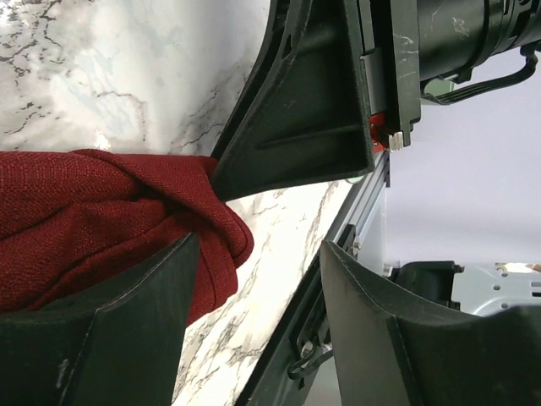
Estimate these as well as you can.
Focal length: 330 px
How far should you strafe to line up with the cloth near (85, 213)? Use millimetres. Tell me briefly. 62mm left to line up with the cloth.
